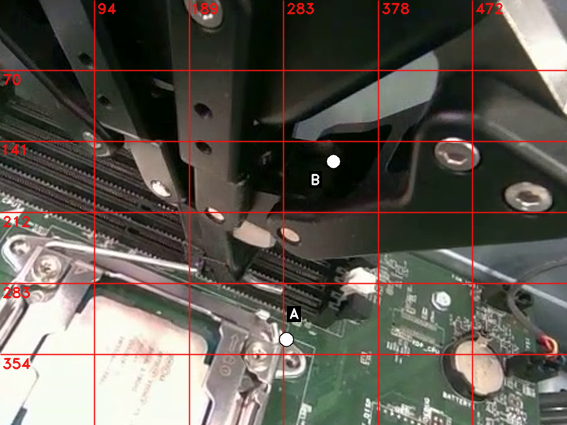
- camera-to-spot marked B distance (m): 0.108
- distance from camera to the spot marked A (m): 0.164
